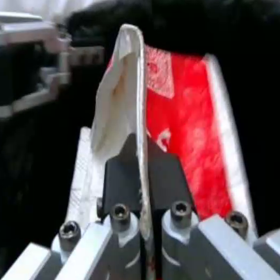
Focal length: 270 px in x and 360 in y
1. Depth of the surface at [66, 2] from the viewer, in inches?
18.2 in, roughly.
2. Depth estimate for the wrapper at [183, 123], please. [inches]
Its depth is about 6.5 in.
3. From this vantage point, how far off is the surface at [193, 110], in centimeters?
I'd say 17.0 cm.
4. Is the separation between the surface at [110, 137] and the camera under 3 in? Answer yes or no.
No.
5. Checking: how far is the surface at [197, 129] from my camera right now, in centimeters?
16.4 cm or so.
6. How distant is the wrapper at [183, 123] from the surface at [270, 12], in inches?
Roughly 3.3 in.
